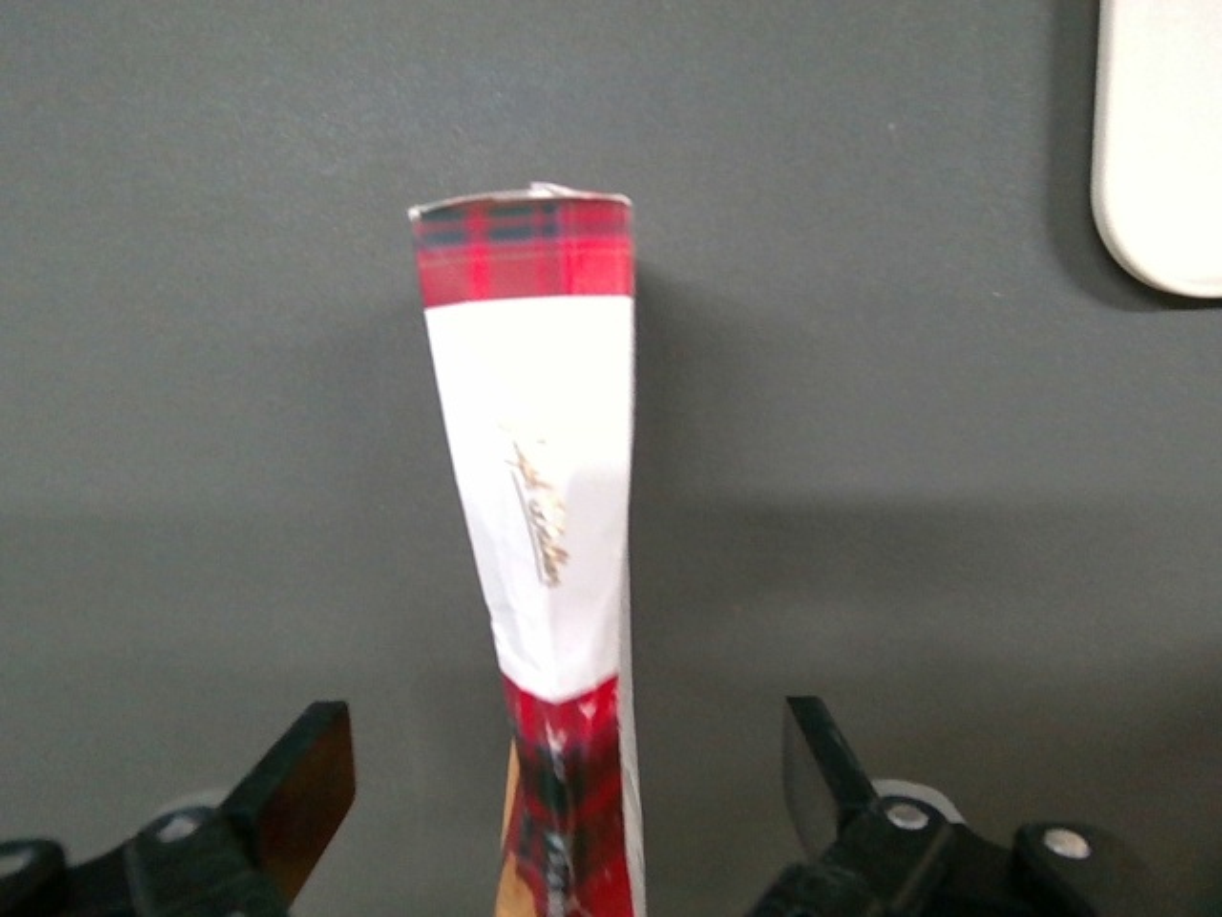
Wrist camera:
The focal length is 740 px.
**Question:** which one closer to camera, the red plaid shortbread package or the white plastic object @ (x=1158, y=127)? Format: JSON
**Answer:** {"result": "red plaid shortbread package"}

